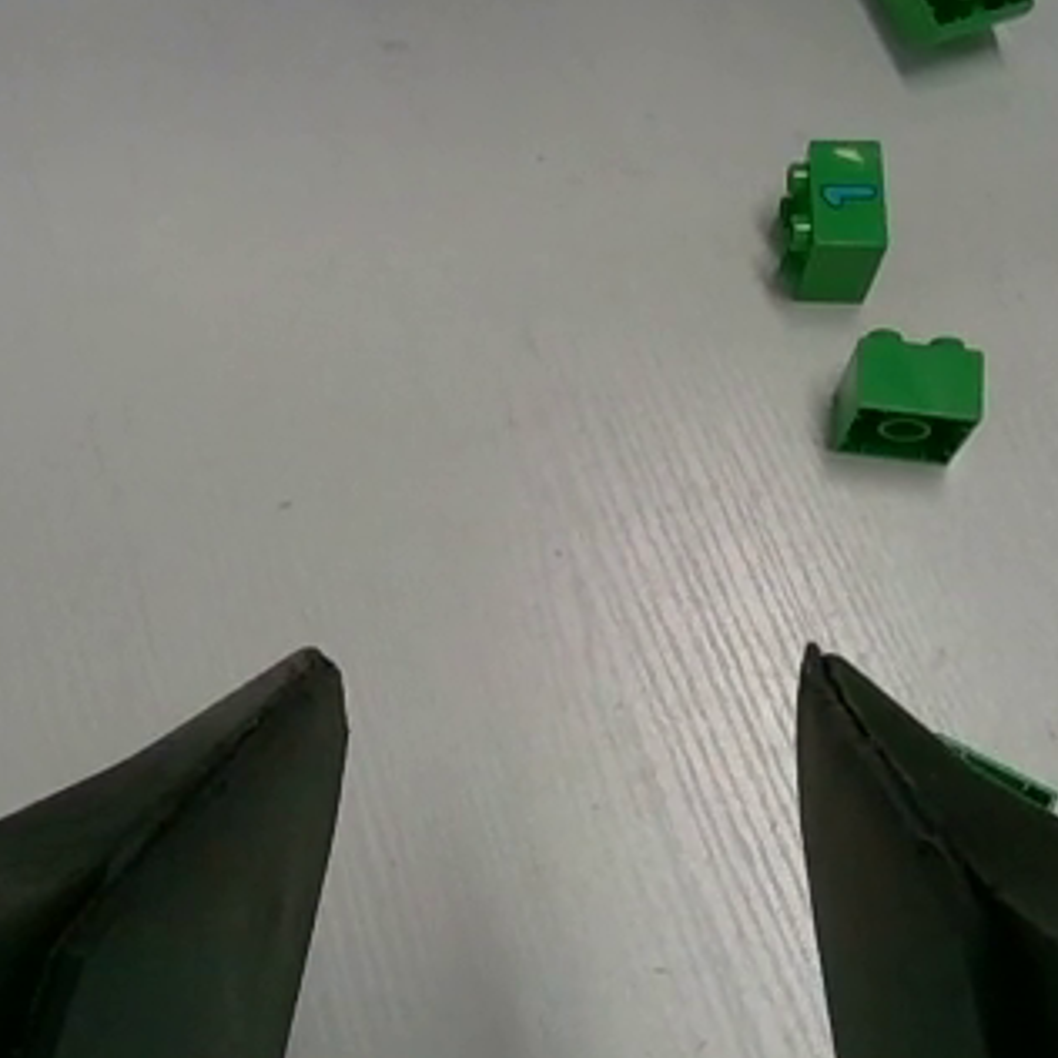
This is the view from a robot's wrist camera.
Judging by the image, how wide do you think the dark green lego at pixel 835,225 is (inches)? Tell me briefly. 1.1 inches or so.
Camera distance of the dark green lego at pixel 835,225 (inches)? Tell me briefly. 13.3 inches, roughly.
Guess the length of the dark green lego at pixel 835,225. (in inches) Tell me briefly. About 1.6 inches, I think.
